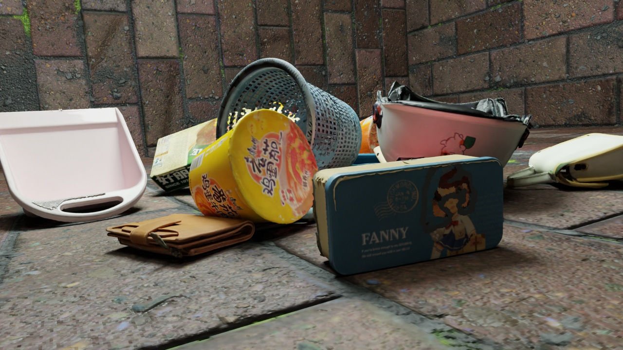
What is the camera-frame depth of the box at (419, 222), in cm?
40.0
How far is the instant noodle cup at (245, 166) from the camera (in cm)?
55.4
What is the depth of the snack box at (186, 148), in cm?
92.8
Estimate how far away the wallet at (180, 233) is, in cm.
49.5
